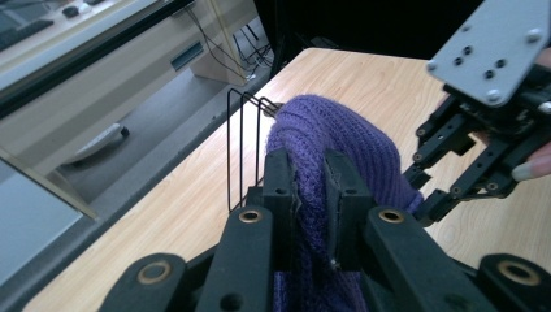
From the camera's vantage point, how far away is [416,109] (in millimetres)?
498

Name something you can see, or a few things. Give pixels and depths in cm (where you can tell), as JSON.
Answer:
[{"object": "rack", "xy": [243, 150]}, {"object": "knit", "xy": [312, 195], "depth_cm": 9.2}]

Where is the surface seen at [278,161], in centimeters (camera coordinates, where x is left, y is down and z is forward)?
(-0.1, 0.2, 9.7)

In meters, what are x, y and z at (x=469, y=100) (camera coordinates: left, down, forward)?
(-0.135, -0.039, 0.195)

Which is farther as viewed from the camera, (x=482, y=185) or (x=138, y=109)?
(x=138, y=109)

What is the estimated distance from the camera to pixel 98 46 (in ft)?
3.02

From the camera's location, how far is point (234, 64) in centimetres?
181.6

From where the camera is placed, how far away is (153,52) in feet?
4.57

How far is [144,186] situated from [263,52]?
4.194 ft

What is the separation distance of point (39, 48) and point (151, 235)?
1.05 meters

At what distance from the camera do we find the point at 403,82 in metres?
0.56

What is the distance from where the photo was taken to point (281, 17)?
4.820ft

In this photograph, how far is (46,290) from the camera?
1.477 ft

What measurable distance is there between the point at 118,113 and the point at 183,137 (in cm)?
38.4

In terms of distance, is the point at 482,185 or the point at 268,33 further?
the point at 268,33

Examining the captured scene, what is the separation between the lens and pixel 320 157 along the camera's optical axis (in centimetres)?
10.1

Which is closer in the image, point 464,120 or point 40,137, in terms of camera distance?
point 464,120

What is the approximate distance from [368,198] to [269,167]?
0.109 ft
